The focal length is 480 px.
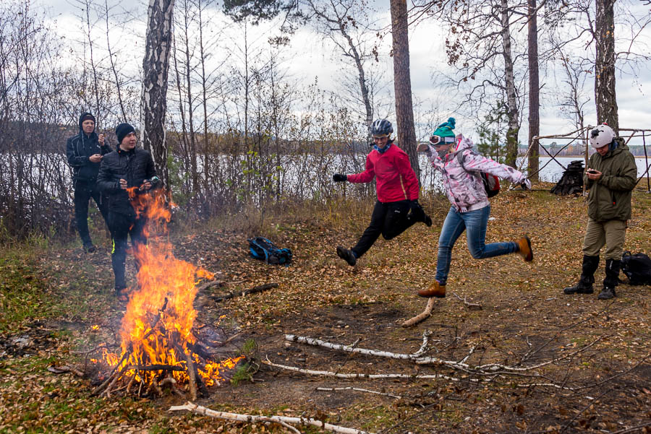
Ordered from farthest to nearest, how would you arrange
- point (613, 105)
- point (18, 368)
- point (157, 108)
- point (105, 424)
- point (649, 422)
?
1. point (613, 105)
2. point (157, 108)
3. point (18, 368)
4. point (105, 424)
5. point (649, 422)

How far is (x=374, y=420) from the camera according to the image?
3572 mm

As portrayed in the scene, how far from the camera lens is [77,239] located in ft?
32.4

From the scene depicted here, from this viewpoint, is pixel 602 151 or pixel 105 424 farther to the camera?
pixel 602 151

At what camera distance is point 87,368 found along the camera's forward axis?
4.79m

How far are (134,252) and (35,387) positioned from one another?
2.35 metres

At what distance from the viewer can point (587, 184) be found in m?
6.44

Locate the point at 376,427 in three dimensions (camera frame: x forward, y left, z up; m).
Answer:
(3.47, -0.37, -1.53)

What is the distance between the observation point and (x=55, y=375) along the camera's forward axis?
4.79 meters

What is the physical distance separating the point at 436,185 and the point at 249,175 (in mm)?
6284

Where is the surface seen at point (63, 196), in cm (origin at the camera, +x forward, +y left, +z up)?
(1052, 579, 45)

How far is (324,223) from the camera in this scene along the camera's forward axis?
12094 mm

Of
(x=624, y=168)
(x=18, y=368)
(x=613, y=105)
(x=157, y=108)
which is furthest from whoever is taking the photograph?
(x=613, y=105)

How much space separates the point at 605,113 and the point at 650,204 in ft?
10.3

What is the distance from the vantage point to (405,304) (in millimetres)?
6887

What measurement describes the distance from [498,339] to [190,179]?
963cm

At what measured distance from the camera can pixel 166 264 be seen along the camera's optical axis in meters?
5.89

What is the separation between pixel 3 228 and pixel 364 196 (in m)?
8.81

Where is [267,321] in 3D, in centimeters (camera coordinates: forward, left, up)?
(646, 78, -142)

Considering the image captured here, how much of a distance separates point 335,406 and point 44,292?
546 centimetres

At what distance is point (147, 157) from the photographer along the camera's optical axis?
6703mm

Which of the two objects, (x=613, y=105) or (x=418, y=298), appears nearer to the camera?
(x=418, y=298)

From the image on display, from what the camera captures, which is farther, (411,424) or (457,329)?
(457,329)
